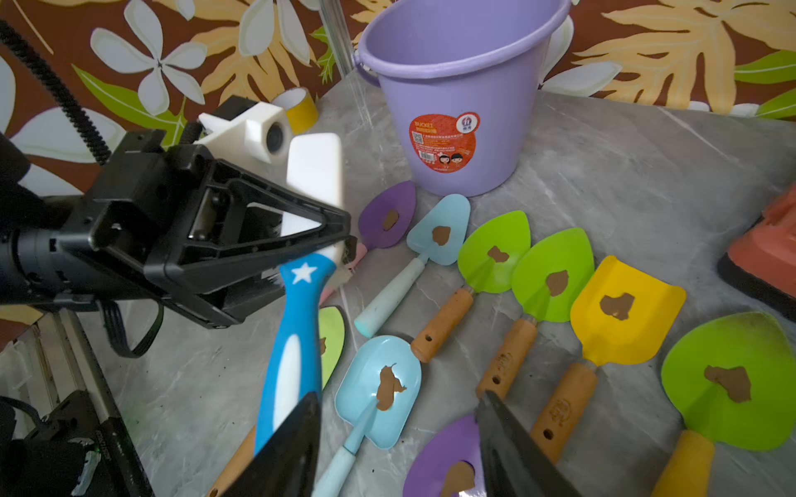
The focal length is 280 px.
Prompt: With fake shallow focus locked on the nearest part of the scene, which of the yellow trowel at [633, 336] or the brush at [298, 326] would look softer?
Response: the yellow trowel

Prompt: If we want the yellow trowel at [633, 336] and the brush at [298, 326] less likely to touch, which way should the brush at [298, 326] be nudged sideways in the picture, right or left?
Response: left

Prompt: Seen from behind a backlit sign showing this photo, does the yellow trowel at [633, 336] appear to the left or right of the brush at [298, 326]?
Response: left

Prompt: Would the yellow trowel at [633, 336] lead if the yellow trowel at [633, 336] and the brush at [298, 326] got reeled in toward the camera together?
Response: no

